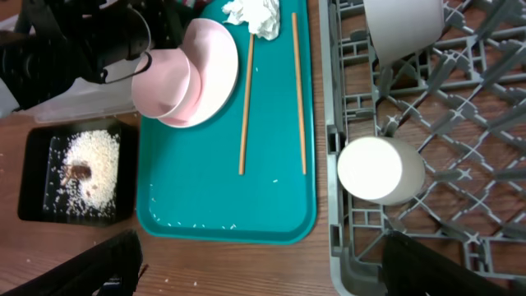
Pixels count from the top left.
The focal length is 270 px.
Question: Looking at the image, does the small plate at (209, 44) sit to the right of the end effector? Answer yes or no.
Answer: no

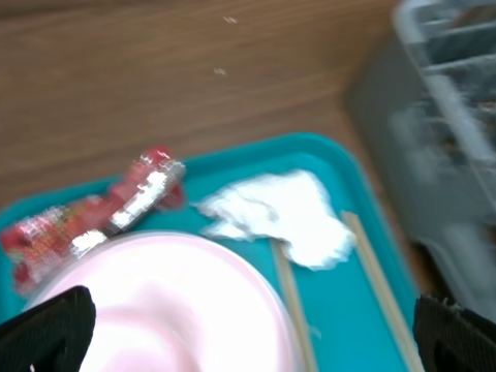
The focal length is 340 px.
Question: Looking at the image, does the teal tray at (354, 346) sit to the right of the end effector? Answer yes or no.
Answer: yes

